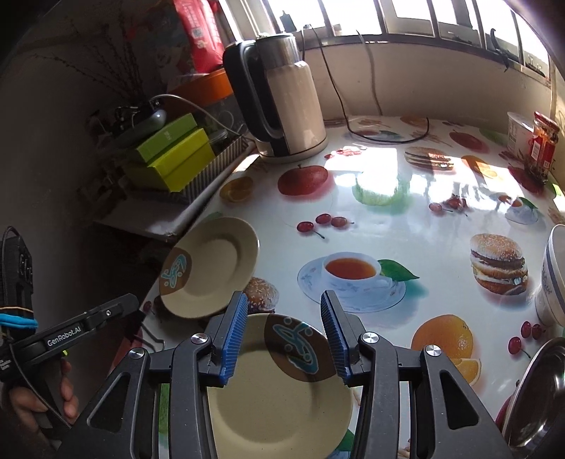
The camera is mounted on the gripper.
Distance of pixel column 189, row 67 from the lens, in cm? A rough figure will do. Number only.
38
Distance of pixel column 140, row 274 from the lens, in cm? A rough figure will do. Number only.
81
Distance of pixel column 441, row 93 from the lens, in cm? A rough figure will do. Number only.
34
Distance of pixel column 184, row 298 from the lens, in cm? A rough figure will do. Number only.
24
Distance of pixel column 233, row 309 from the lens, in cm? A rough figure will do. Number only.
10
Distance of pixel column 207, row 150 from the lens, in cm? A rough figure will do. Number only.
45
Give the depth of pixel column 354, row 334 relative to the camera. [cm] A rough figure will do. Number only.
8
